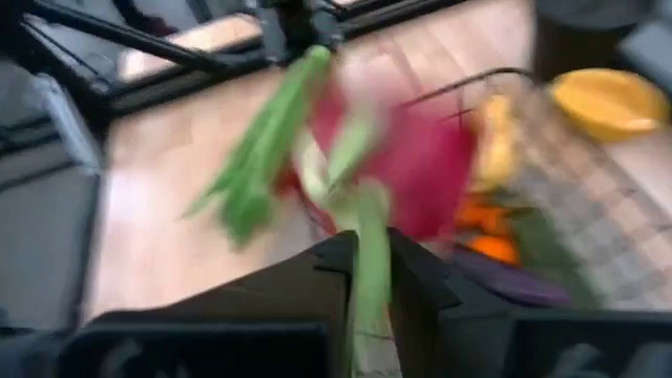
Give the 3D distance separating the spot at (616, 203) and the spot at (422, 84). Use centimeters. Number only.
29.5
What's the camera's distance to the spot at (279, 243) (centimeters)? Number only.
44.2
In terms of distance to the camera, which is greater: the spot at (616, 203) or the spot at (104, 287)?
spot at (104, 287)
